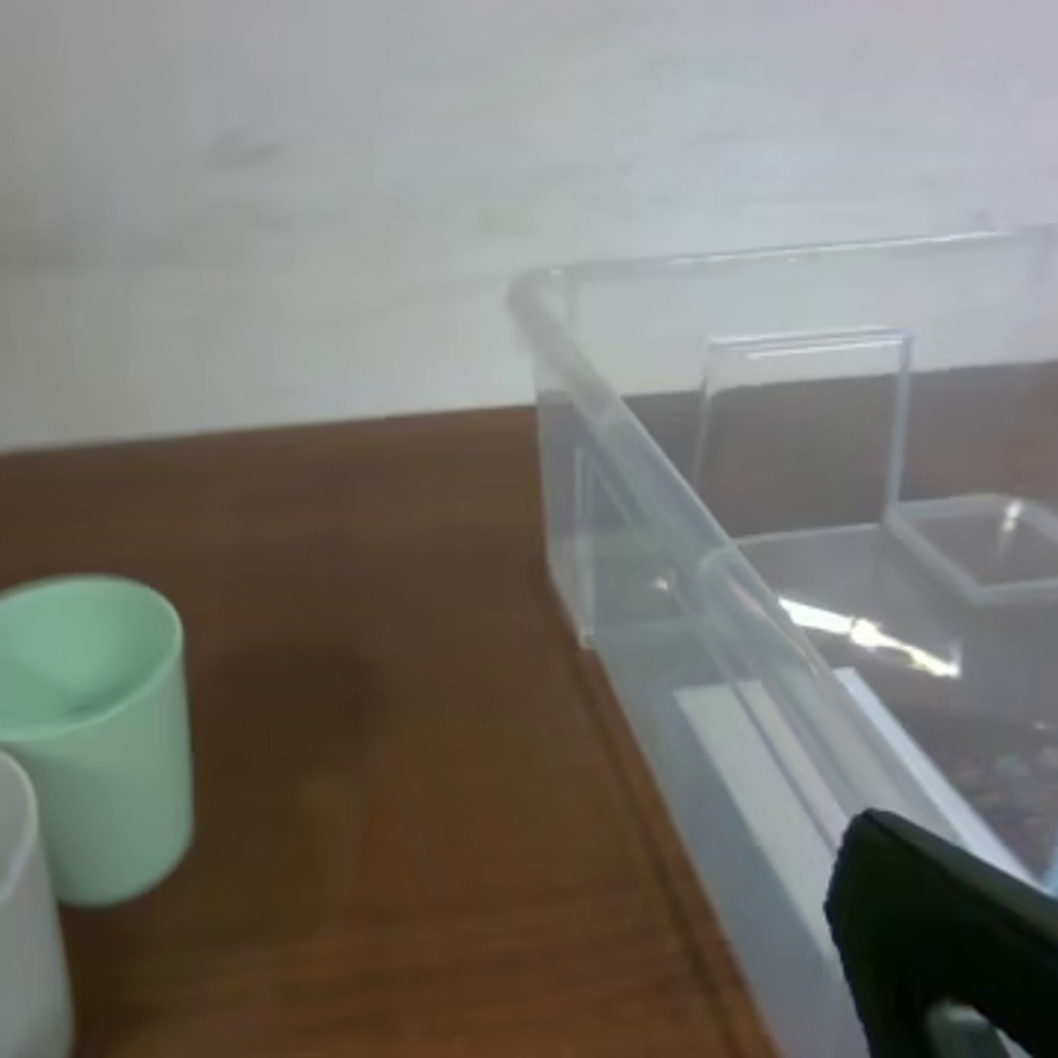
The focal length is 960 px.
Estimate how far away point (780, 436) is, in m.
0.44
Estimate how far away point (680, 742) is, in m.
0.31
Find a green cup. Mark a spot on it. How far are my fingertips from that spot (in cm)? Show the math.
Where the fingertips would meet: at (378, 870), depth ~ 9.5 cm
Green cup: at (48, 680), depth ~ 32.5 cm
Forward = object depth - fingertip depth = 32.5 - 9.5 = 23.0 cm
Right of the fingertips ~ -11.5 cm
Down from the fingertips ~ 1.7 cm
Straight-line distance = sqrt(forward**2 + right**2 + down**2) = sqrt(23.0**2 + (-11.5)**2 + 1.7**2) = 25.8 cm
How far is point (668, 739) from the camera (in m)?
0.32
